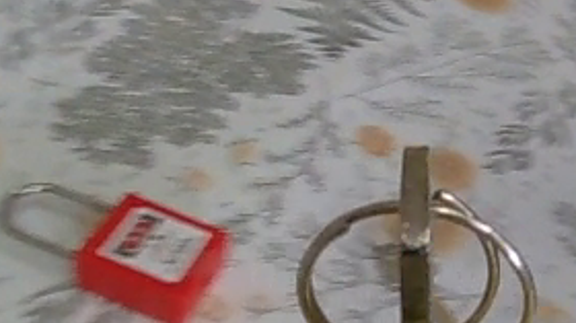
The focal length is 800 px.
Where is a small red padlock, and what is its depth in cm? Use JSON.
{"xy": [151, 260], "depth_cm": 29.6}
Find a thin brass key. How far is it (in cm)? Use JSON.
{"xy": [416, 299], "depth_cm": 6.7}
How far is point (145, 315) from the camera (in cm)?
30.1
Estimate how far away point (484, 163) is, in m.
0.411
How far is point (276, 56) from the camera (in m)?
0.433
